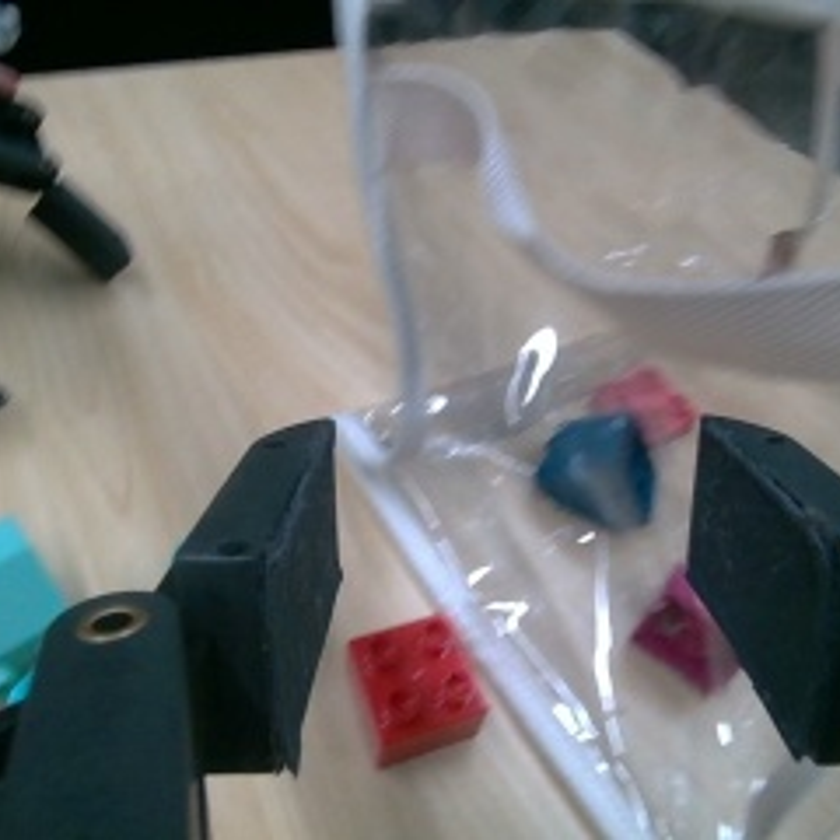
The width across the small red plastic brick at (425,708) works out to 30 mm.
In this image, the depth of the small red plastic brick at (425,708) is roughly 206 mm.
